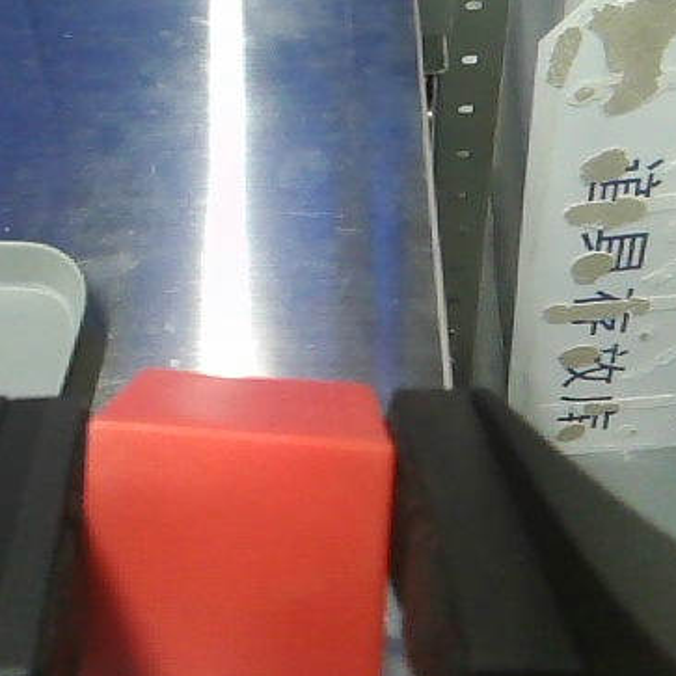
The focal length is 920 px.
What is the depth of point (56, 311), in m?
0.345
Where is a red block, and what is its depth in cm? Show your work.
Pixel: (239, 501)
Edges: (87, 526), (387, 531)
Apparent size = sqrt((387 - 87)^2 + (531 - 526)^2) = 300 px
True size ≈ 3.2 cm
Distance = focal length * true size / apparent size = 920 * 3.2 / 300 = 9.8 cm
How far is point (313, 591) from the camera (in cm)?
9.8
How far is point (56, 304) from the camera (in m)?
0.348
